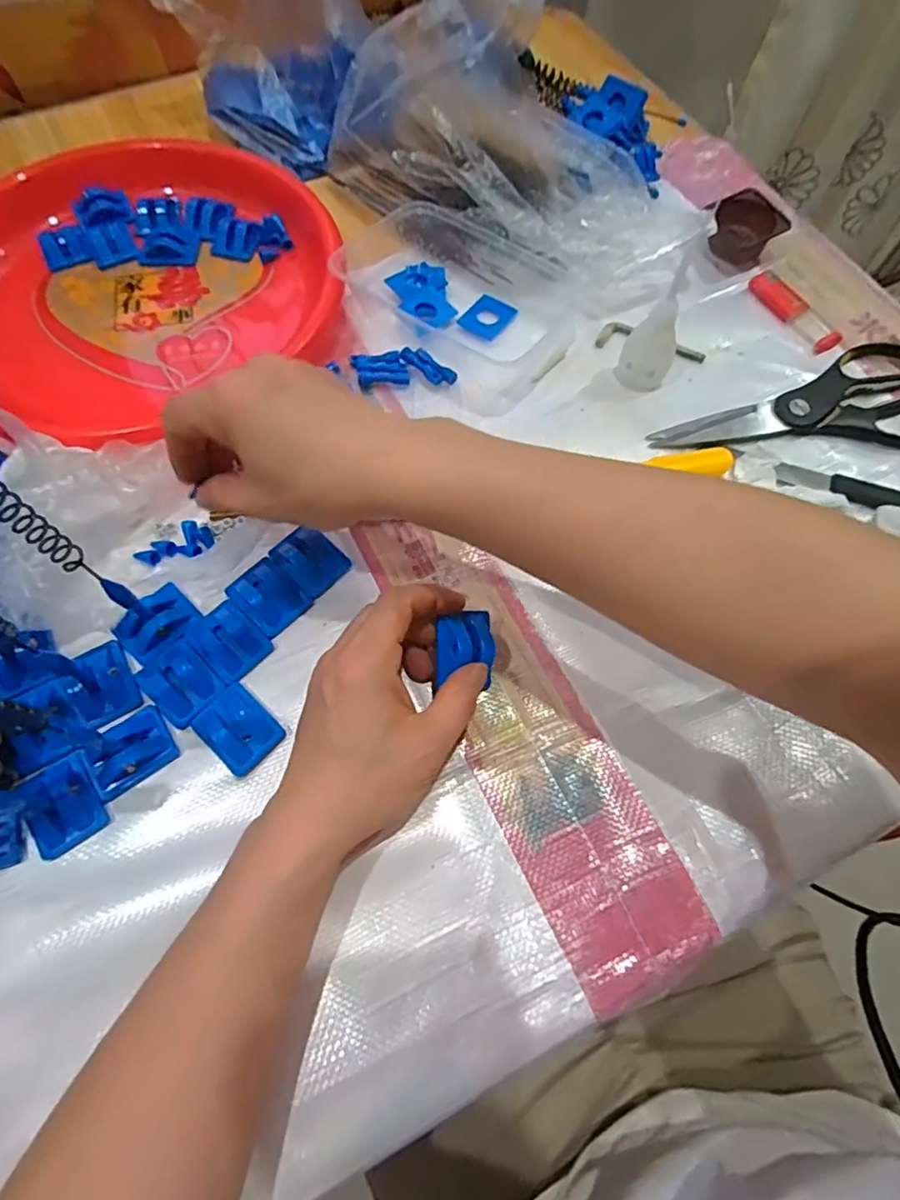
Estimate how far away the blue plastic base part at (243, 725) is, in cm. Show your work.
Endpoints: (212, 700), (266, 757)
Real size ≈ 4.3 cm
Size in the image = √((266 − 212)² + (757 − 700)²) = 79 px
Focal length ≈ 570 px
Distance from the camera = focal length × real size ÷ size in the image = 570 × 4.3 ÷ 79 = 31.0 cm
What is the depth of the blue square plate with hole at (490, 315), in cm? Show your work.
Endpoints: (470, 334), (503, 301)
Real size ≈ 3.6 cm
Size in the image = √((503 − 470)² + (334 − 301)²) = 47 px
Distance from the camera = focal length × real size ÷ size in the image = 570 × 3.6 ÷ 47 = 43.7 cm
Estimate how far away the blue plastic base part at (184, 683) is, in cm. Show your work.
Endpoints: (153, 702), (220, 644)
Real size ≈ 5.0 cm
Size in the image = √((220 − 153)² + (702 − 644)²) = 89 px
Distance from the camera = focal length × real size ÷ size in the image = 570 × 5.0 ÷ 89 = 32.0 cm
